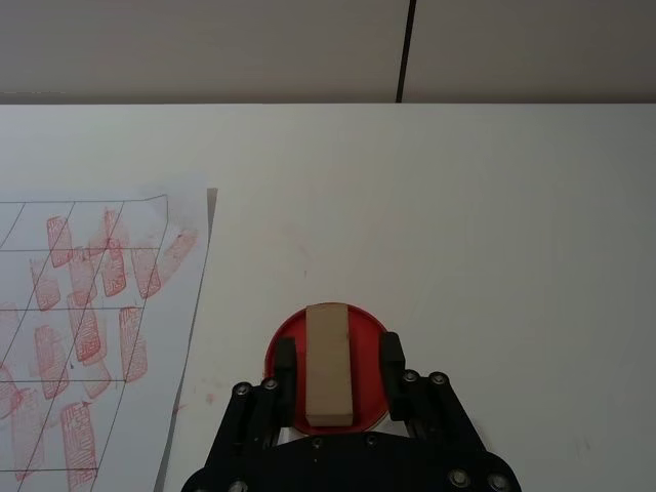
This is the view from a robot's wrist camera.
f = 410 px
Kindly provide the distance between the wooden stamp located at (331, 361) and the surface at (78, 407). (Unit: meters) Roughly is fine. Answer: They're about 0.13 metres apart.
For this photo, is the surface at (64, 51) or the wooden stamp located at (331, 361) closer to the camera? Answer: The nearer one is the wooden stamp located at (331, 361).
Quick one: depth of the surface at (78, 407) in meters? Roughly is fine. Answer: Estimated at 0.19 metres.
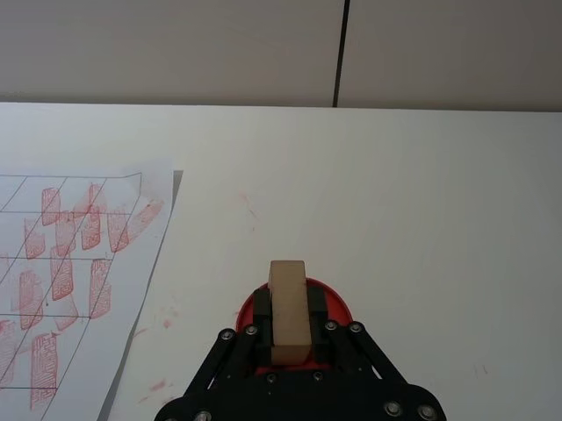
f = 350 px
Kindly provide the distance between the surface at (387, 167) and the stamp located at (290, 286). (Unit: meters) Roughly is fine. Answer: They're about 0.16 metres apart.
For this photo, is the surface at (232, 55) or the stamp located at (290, 286) closer to the camera? Answer: The nearer one is the stamp located at (290, 286).
Quick one: depth of the surface at (458, 289) in meters? Roughly is fine. Answer: Estimated at 0.21 metres.
